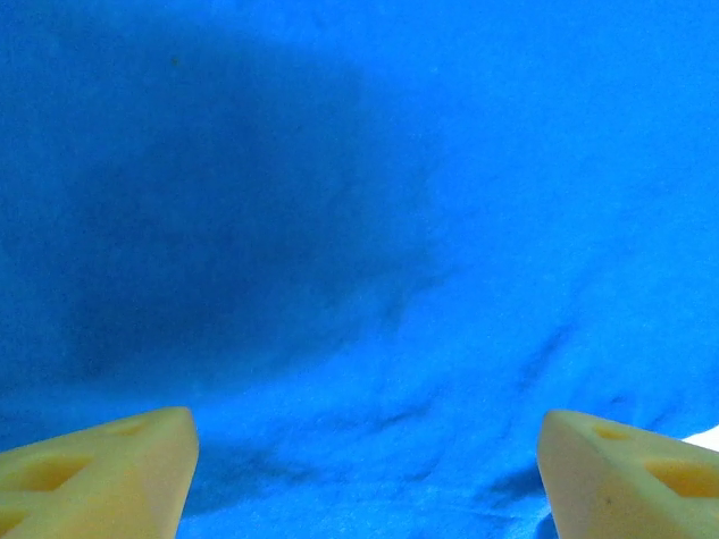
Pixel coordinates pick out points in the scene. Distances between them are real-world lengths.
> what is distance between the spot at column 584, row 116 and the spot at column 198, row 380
167 mm
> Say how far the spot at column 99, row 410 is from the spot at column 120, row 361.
14 mm
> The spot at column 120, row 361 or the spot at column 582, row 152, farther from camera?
the spot at column 582, row 152
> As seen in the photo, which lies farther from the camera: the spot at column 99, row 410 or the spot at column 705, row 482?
the spot at column 99, row 410
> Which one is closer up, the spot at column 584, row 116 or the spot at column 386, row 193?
the spot at column 386, row 193
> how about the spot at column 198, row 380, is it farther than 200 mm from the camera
no
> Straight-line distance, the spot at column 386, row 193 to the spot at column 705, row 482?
105 mm
